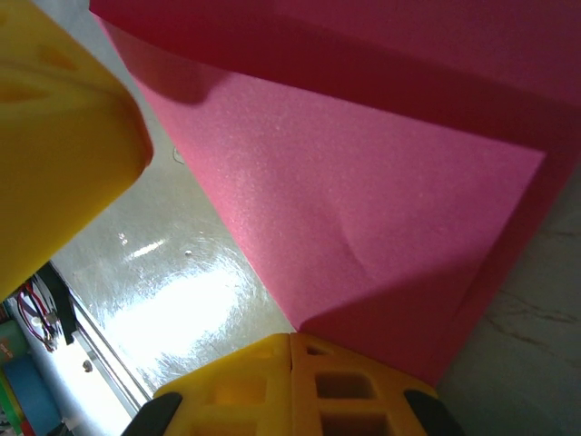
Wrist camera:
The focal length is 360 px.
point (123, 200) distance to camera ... 0.139 m
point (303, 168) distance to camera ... 0.064 m
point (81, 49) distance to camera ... 0.060 m
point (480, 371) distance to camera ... 0.060 m
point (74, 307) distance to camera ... 0.278 m
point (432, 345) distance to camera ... 0.062 m
